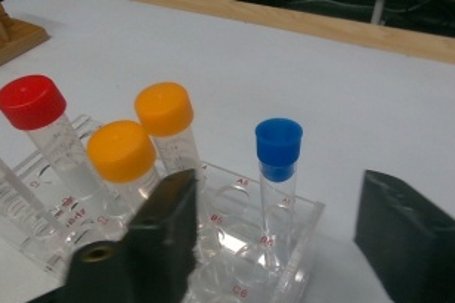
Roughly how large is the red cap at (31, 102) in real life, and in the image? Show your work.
Real size ~ 2.0 cm
Edge pixels: (19, 79), (43, 126)
Size in pixels = sqrt((43 - 19)**2 + (126 - 79)**2) = 53 px
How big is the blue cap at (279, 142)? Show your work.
Real size ~ 2.2 cm
Edge pixels: (279, 118), (279, 181)
Size in pixels = 181 - 118 = 63 px
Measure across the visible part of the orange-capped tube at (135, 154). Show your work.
Real size ~ 1.9 cm
Edge pixels: (106, 179), (151, 141)
Size in pixels = sqrt((151 - 106)**2 + (179 - 141)**2) = 59 px
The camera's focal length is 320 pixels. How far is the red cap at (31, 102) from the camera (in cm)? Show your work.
Depth = focal length * real size / size in pixels = 320 * 2.0 / 53 = 12.1 cm
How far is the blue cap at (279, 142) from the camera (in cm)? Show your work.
Depth = focal length * real size / size in pixels = 320 * 2.2 / 63 = 11.2 cm
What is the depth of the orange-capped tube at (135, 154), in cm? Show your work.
Depth = focal length * real size / size in pixels = 320 * 1.9 / 59 = 10.3 cm
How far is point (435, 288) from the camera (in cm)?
7.0
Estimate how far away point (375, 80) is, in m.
0.318
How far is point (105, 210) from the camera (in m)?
0.153
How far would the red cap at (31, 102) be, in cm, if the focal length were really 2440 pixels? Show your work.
Depth = focal length * real size / size in pixels = 2440 * 2.0 / 53 = 92.1 cm
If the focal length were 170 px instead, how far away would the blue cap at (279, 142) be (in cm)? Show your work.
Depth = focal length * real size / size in pixels = 170 * 2.2 / 63 = 5.9 cm
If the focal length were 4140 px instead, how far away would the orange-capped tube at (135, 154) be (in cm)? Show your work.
Depth = focal length * real size / size in pixels = 4140 * 1.9 / 59 = 133.3 cm
